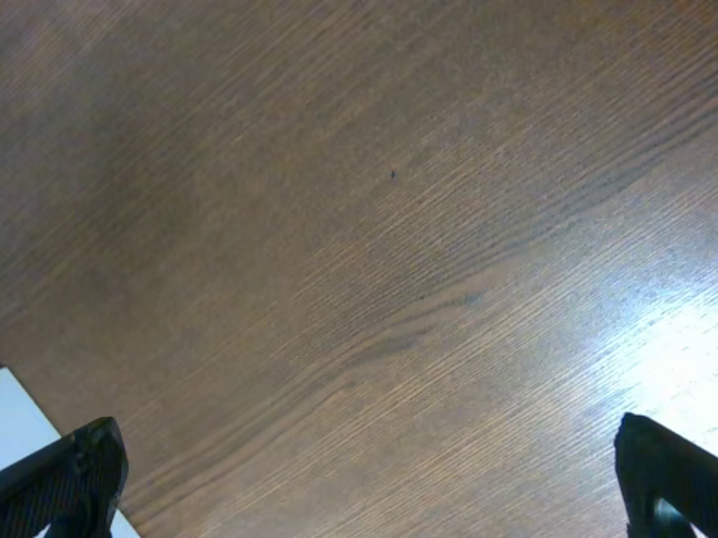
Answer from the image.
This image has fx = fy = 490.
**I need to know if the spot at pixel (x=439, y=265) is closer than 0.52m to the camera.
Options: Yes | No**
Yes

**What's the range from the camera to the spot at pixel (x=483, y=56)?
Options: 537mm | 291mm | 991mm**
291mm

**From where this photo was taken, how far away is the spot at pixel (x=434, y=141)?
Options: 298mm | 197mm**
298mm

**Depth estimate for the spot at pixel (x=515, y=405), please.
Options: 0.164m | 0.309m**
0.309m

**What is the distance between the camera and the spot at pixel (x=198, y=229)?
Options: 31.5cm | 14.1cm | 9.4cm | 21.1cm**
31.5cm

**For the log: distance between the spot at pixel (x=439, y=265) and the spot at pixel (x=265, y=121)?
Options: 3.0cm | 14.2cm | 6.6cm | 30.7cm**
14.2cm

